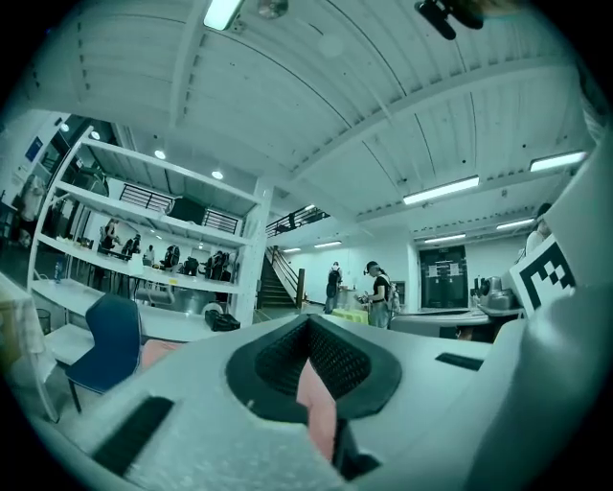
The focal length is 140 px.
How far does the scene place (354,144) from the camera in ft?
4.496

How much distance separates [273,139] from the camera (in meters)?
1.586

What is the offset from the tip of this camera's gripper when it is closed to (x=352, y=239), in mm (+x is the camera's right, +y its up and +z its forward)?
(1380, 143, 4066)

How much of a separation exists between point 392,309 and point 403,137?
230.2cm

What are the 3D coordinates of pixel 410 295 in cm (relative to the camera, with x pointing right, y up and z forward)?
(243.1, -125.4, 283.2)

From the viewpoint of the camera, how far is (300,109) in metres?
1.191

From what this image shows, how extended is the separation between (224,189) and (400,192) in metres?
2.667

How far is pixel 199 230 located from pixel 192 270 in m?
4.114

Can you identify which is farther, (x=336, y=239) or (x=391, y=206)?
(x=336, y=239)

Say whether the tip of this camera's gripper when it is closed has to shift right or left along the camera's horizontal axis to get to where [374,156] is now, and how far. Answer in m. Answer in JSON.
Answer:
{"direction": "right", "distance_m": 0.905}

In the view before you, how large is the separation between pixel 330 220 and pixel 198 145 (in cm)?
319.5

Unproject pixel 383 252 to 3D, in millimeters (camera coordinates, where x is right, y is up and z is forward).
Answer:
(2014, -273, 3494)

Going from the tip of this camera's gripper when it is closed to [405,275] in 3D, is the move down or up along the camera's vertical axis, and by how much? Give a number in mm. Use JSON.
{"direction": "down", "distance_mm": 743}

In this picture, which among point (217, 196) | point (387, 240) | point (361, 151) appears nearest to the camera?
point (217, 196)

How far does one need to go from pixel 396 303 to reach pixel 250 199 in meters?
2.422

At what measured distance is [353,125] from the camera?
4.200 ft

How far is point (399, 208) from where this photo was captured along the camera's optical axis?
2509 millimetres

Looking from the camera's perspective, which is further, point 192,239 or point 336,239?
point 336,239

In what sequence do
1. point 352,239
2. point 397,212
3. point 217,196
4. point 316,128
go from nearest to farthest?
1. point 217,196
2. point 316,128
3. point 397,212
4. point 352,239

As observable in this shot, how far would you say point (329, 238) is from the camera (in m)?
4.645

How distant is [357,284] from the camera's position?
3688mm

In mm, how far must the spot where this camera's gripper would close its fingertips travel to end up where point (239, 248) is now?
1568

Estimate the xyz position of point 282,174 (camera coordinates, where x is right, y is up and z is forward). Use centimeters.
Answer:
(-36.5, 102.9, 204.1)

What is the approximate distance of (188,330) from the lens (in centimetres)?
84.9

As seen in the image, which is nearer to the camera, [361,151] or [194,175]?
[194,175]

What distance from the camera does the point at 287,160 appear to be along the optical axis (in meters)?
1.928

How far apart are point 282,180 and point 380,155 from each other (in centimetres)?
143.4
